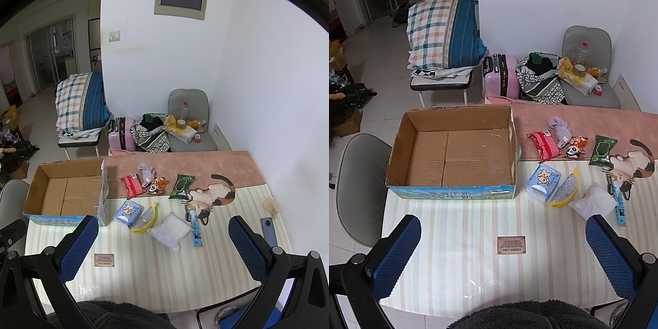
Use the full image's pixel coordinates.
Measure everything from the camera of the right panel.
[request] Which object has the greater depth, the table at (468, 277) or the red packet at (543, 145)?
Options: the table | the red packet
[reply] the red packet
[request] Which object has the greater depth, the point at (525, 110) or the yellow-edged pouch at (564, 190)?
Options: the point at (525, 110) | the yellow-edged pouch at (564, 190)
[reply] the point at (525, 110)
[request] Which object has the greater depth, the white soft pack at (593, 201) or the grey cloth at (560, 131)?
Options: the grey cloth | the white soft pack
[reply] the grey cloth
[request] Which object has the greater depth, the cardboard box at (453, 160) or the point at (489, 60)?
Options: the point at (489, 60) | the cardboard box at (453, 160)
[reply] the point at (489, 60)
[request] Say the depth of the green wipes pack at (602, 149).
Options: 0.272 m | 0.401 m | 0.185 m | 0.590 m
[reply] 0.590 m
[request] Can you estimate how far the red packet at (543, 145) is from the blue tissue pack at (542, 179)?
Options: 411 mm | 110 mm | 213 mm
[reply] 110 mm
